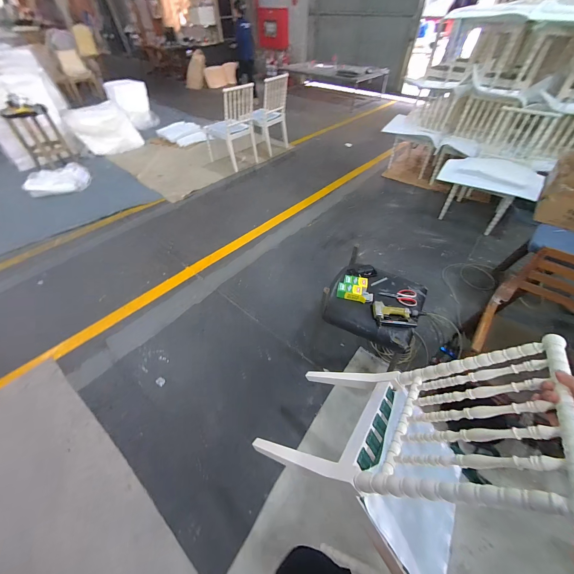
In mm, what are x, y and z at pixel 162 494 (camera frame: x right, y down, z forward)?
(-580, 968, 1199)

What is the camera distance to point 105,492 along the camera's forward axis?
1.215 m

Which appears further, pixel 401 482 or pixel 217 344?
pixel 217 344

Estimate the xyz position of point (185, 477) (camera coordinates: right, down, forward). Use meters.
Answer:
(-0.492, 0.922, 1.244)

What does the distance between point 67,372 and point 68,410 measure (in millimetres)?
255

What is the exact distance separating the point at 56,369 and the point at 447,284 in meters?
2.729

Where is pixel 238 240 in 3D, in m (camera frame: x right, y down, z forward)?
(-0.481, -0.464, 2.556)

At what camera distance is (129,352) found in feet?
5.557

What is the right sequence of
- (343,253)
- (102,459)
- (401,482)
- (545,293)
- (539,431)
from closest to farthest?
1. (539,431)
2. (401,482)
3. (102,459)
4. (545,293)
5. (343,253)

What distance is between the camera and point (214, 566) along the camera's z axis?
1.027m

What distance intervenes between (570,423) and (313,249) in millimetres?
2068

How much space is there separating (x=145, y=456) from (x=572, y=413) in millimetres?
1629

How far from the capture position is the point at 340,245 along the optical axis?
236.6 centimetres

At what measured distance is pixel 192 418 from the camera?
1428 mm

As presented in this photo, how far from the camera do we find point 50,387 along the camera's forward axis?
150.1 centimetres

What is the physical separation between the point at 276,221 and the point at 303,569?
8.751ft

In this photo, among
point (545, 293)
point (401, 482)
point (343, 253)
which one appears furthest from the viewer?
point (343, 253)

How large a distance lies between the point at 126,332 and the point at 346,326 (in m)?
1.529

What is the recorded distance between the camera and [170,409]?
145.6cm

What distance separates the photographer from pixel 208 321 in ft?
6.092

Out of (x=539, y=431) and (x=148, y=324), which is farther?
(x=148, y=324)

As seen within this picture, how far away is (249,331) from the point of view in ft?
5.882
